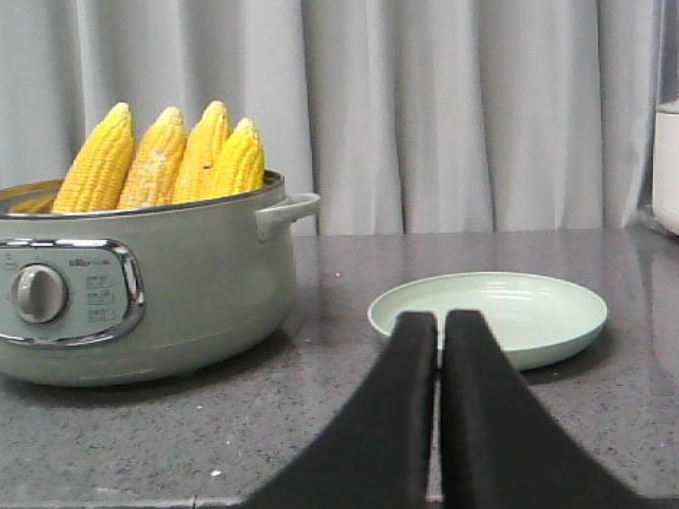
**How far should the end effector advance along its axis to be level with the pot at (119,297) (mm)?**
327 mm.

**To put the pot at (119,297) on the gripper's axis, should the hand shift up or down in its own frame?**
Down.

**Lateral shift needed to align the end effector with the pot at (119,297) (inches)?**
Left: 8.3 in.

